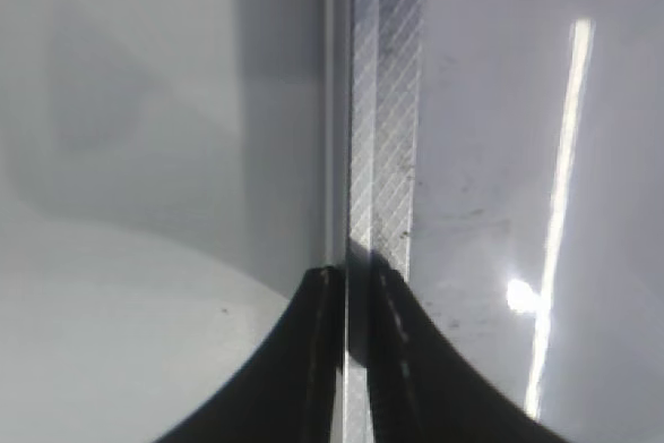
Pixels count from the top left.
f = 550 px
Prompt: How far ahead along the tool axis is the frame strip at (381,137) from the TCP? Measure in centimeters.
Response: 0.7 centimeters ahead.

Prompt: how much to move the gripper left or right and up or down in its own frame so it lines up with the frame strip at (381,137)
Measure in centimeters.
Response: Move 0.5 centimeters right and 4.1 centimeters up.

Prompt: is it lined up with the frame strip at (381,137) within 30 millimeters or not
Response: Nope

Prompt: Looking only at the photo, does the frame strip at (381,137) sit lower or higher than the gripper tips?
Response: In the photo, the frame strip at (381,137) appears higher than the gripper tips.

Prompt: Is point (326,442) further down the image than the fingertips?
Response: Yep.

